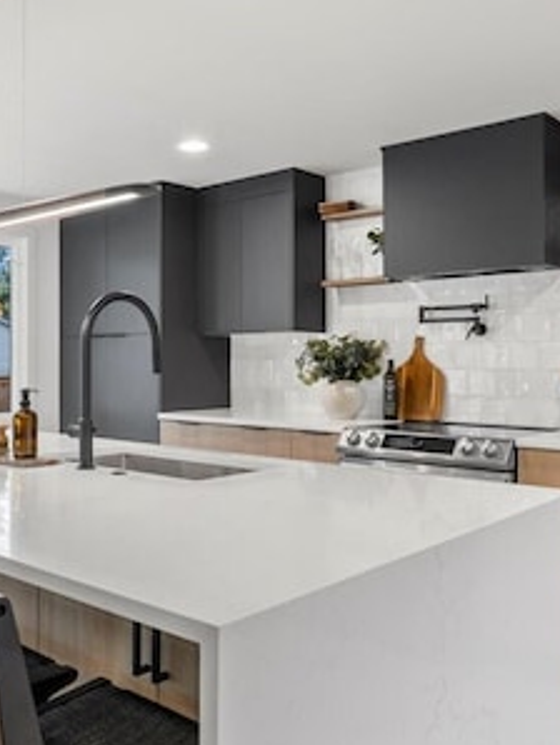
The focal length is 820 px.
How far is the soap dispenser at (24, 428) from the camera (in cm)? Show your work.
Edge pixels: (24, 387), (24, 460)
Real size: about 22.1 cm
Apparent size = 460 - 387 = 73 px
Distance = focal length * real size / apparent size = 820 * 22.1 / 73 = 248.2 cm
